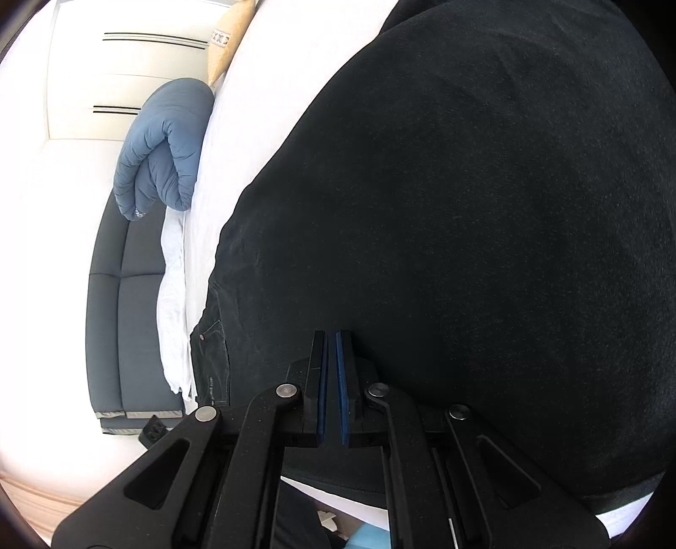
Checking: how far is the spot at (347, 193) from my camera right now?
0.13 m.
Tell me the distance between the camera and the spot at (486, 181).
0.08 m.
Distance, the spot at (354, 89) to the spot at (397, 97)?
0.03 m.
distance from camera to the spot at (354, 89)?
0.12 m.
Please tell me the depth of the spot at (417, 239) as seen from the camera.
0.10 m.
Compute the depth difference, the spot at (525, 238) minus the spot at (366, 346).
-0.05 m.
